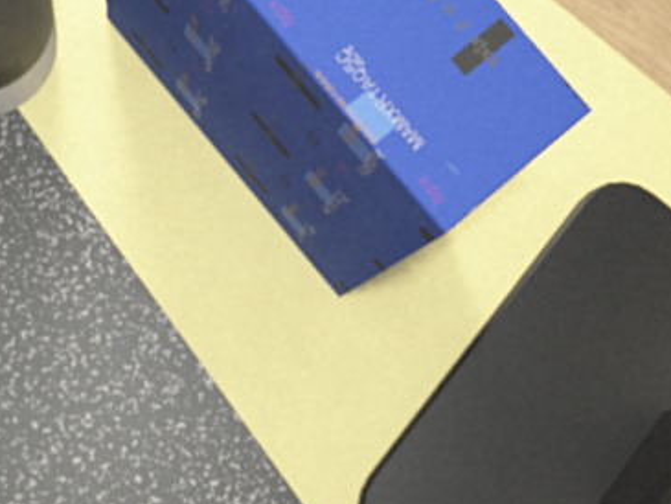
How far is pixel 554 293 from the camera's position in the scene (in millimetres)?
595

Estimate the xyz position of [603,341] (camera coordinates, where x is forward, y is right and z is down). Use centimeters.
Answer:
(59.6, 12.7, 4.2)

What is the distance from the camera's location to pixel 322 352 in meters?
0.582

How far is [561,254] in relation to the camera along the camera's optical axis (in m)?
0.598

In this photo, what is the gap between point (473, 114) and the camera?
0.404 metres

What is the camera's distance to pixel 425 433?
1.885 feet

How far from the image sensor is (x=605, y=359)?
0.595 m

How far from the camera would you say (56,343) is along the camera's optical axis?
560 millimetres

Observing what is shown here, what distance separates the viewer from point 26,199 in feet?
1.860

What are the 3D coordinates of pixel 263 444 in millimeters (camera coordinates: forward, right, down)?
(571, -34, 90)

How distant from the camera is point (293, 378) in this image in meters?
0.577
